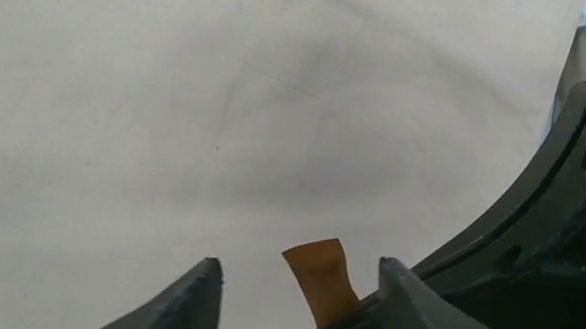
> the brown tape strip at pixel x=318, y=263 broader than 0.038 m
no
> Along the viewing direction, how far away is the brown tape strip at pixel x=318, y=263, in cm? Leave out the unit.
16.0
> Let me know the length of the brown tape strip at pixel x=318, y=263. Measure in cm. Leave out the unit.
2.7
